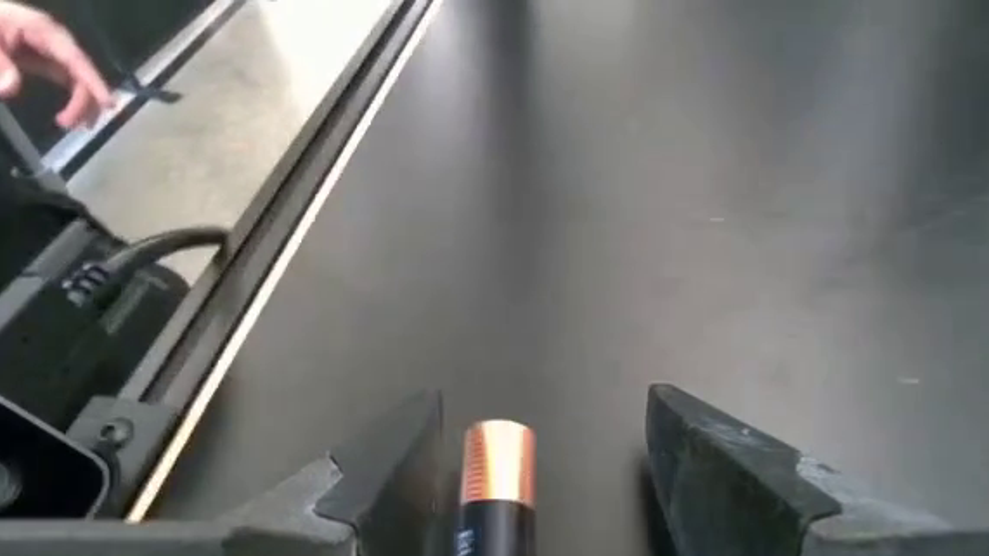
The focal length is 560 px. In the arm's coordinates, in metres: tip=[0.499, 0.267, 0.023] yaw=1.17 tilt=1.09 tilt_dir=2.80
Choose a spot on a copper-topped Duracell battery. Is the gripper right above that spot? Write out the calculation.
Copper-topped Duracell battery: at (494, 536)
Going straight down, the gripper lands at: (541, 457)
Offset right in the picture ≈ -0.009 m
Offset up in the picture ≈ -0.022 m
Picture right, in the arm's axes = (cos(yaw), sin(yaw)) = (cos(1.17), sin(1.17)) = (0.390, 0.921)
Picture up, in the arm's axes = (-sin(yaw), cos(yaw)) = (-0.921, 0.390)
Move = offset right × picture right + offset up × picture up = -0.009 × (0.390, 0.921) + (-0.022) × (-0.921, 0.390) = (0.017, -0.017) m
Goal = tip + move = (0.499, 0.267) + (0.017, -0.017) = (0.516, 0.250) m
Length of the move = √(0.017² + (-0.017)²) = 0.024 m
Lined up (within 0.02 m)? 0.024 ≥ 0.02, so no
